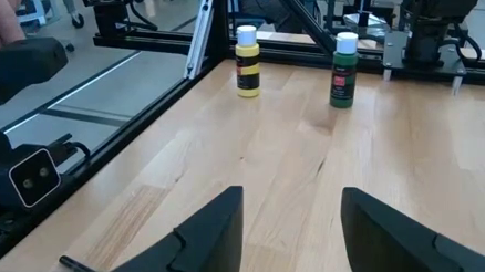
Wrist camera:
Question: Suppose a hand passes sideways just in front of the lens, blocking the green bottle at (346,70) earlier than the yellow bottle at (247,61). From which side, left or right, did it enter?
Answer: Right

Question: If the arm must grab whichever item is horizontally nearer the right edge of the image, which does it take, the green bottle at (346,70) or the yellow bottle at (247,61)?
Answer: The green bottle

